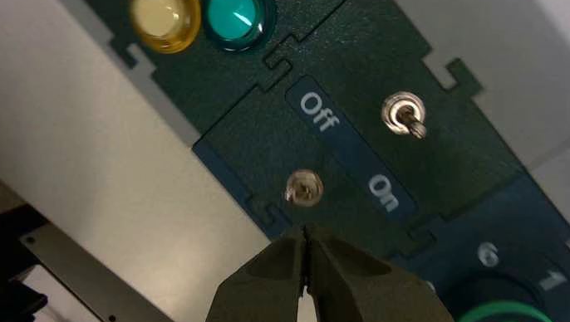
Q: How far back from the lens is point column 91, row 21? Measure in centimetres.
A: 16.4 centimetres
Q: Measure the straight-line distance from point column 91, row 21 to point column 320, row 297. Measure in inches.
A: 6.2 inches
